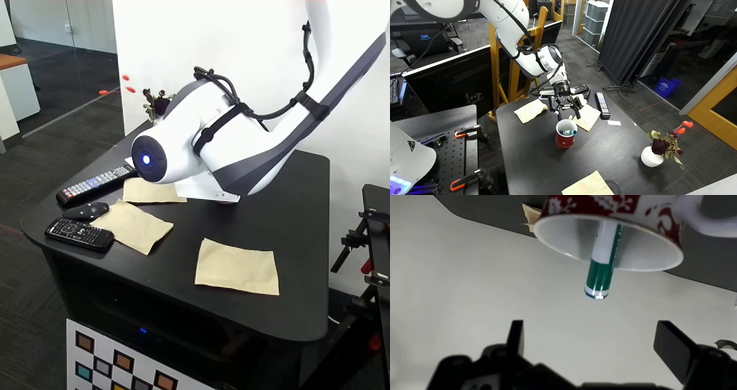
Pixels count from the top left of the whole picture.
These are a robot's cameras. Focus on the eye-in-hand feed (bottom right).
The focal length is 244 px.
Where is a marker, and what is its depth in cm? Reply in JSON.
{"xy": [599, 274], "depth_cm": 17.8}
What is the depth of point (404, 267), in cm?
66.7
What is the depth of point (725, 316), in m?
0.611
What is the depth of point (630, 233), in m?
0.187
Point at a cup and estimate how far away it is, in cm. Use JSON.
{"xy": [575, 201], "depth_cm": 12.6}
